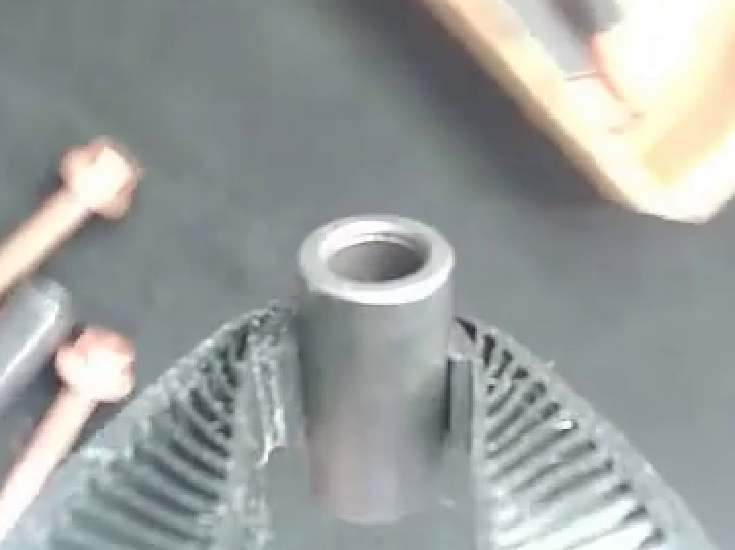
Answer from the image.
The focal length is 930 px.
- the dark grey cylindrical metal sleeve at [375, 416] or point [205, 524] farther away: The dark grey cylindrical metal sleeve at [375, 416].
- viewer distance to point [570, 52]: 25.8cm.
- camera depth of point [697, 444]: 28.6cm.
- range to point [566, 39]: 25.7cm.
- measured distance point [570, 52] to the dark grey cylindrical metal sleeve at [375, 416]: 16.9cm.
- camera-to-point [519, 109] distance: 26.6cm.
